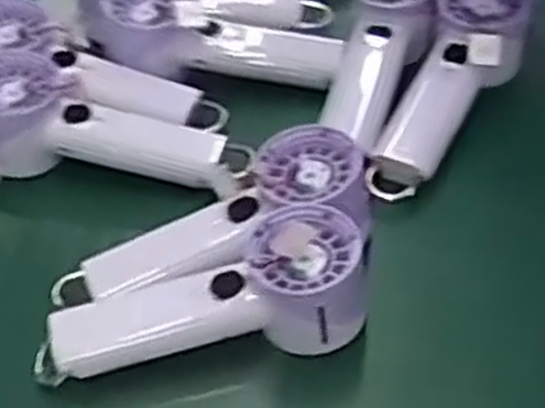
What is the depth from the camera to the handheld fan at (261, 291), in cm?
51.3
